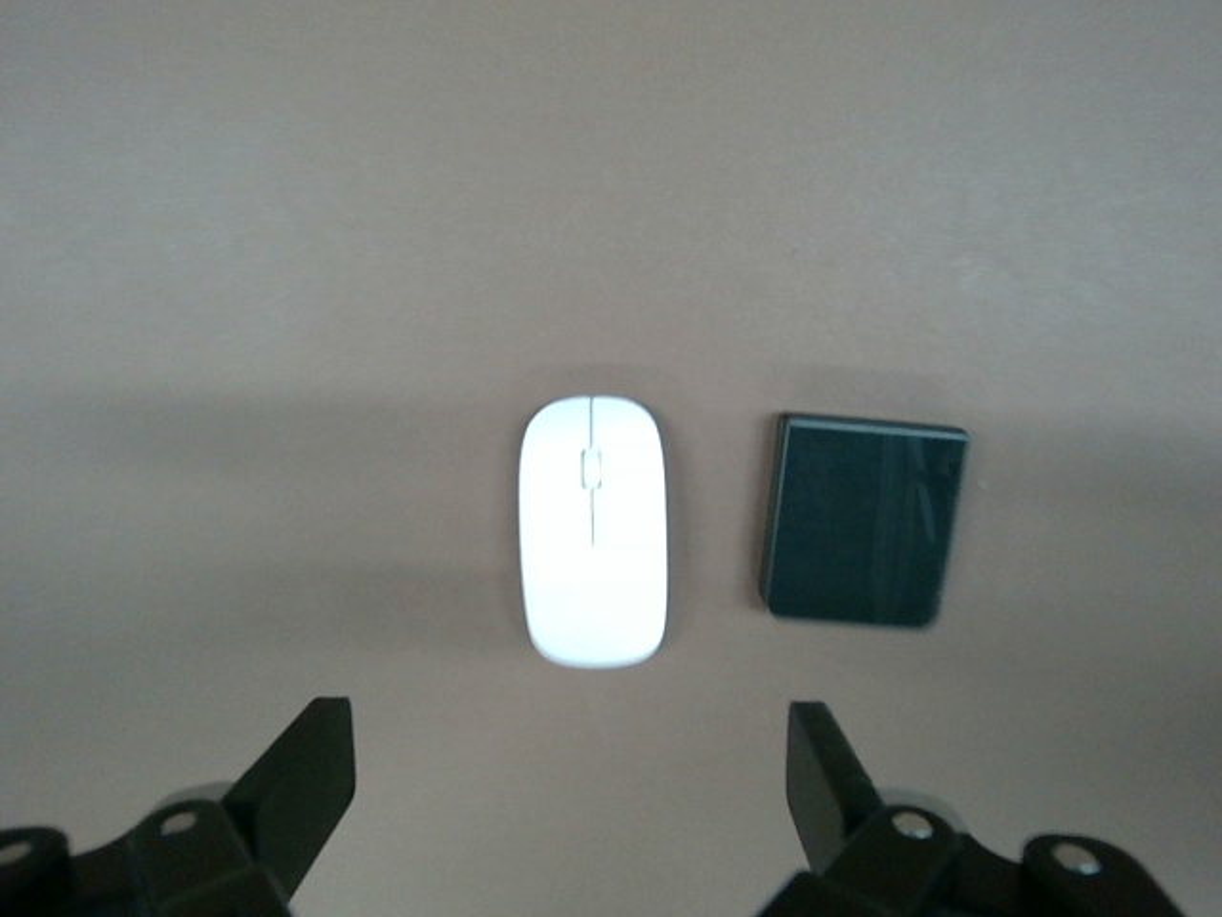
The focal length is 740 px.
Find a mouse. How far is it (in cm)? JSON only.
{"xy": [592, 469], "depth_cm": 28.2}
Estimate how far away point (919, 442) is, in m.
0.288
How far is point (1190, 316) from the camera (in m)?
0.287
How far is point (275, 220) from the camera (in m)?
0.289
